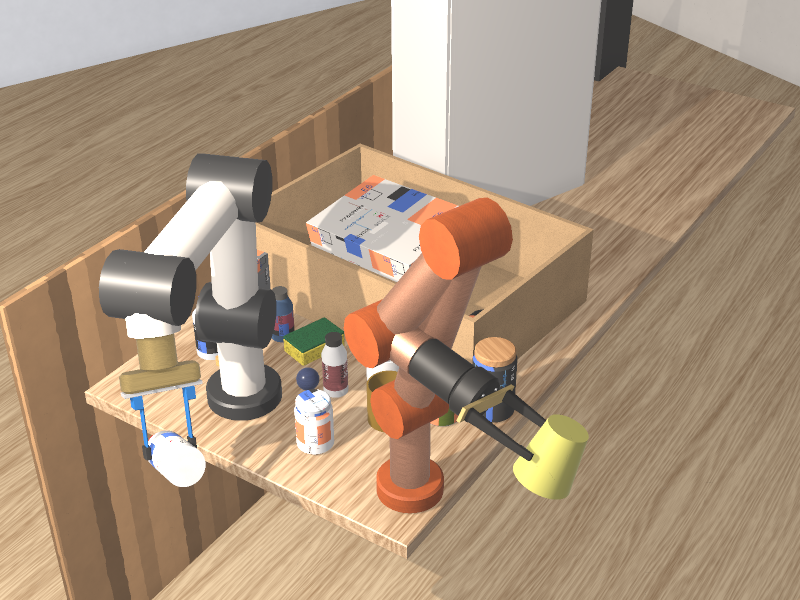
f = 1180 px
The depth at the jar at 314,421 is 6.5 ft.
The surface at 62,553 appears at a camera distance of 8.3 ft.
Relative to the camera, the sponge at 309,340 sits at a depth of 7.3 ft.
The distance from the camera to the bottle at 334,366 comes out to 6.9 ft.
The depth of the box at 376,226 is 7.5 ft.
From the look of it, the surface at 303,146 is 9.3 ft from the camera.
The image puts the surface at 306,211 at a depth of 8.3 ft.
